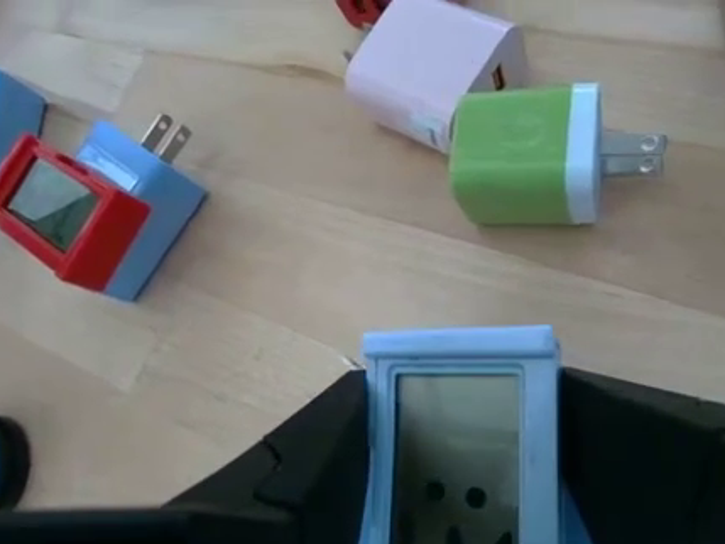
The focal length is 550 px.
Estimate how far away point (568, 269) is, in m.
0.163
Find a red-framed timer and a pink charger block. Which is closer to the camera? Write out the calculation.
Red-framed timer: pixel (54, 205), depth: about 18.7 cm
Pink charger block: pixel (441, 51), depth: about 16.7 cm
Depths: 16.7 < 18.7
Closer to the camera: pink charger block
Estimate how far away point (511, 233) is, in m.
0.172
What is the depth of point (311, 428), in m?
0.077
